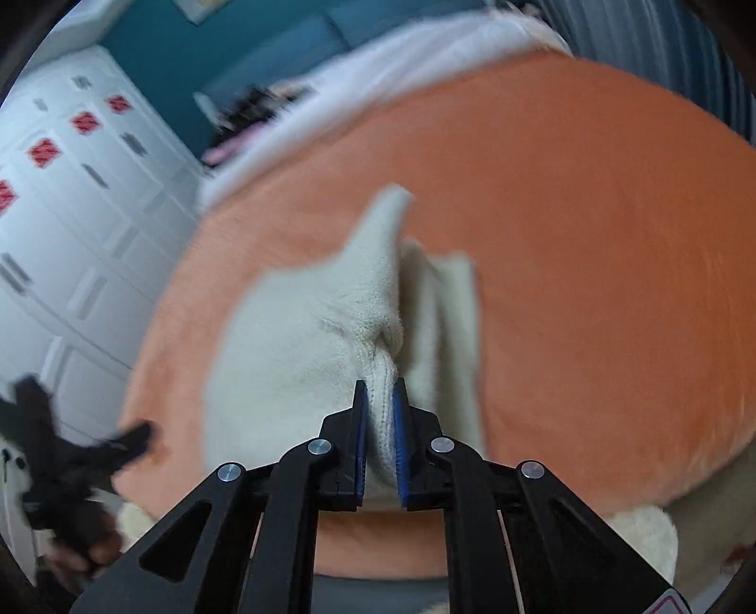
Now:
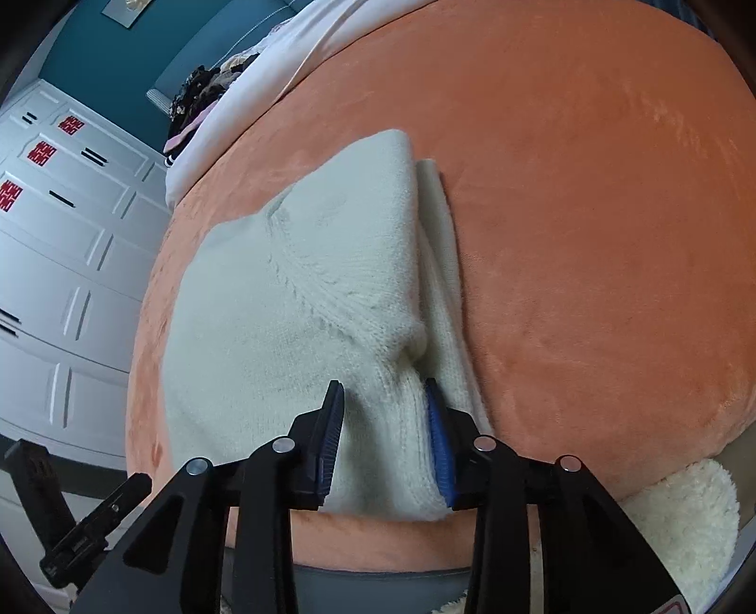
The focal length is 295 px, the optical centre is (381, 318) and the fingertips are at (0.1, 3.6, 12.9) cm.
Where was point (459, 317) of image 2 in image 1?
[474, 381]
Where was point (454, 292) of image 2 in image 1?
[471, 362]
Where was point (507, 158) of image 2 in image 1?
[530, 264]
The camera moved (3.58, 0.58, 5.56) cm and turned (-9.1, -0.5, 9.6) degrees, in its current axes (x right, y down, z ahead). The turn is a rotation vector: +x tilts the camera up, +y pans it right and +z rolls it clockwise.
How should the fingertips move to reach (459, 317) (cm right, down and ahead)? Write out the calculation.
In image 1: (474, 381)
Lens distortion: too large to triangulate
Estimated depth: about 15.5 cm
Right of the camera = (x - centre x) * depth / focal length = (459 - 381) * 15.5 / 295 = 4.1 cm
Down from the camera = (y - centre y) * depth / focal length = (317 - 318) * 15.5 / 295 = -0.1 cm
From the fingertips = (right, down, depth) - fingertips = (4.1, -0.1, 15.5) - (0.1, 3.6, 12.9) = (4.0, -3.7, 2.6) cm
Between the fingers? no
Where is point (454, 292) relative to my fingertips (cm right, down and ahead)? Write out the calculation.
In image 1: (471, 362)
Lens distortion: too large to triangulate
Estimated depth: about 15.9 cm
Right of the camera = (x - centre x) * depth / focal length = (454 - 381) * 15.9 / 295 = 3.9 cm
Down from the camera = (y - centre y) * depth / focal length = (292 - 318) * 15.9 / 295 = -1.4 cm
From the fingertips = (right, down, depth) - fingertips = (3.9, -1.4, 15.9) - (0.1, 3.6, 12.9) = (3.8, -5.0, 3.0) cm
Between the fingers? no
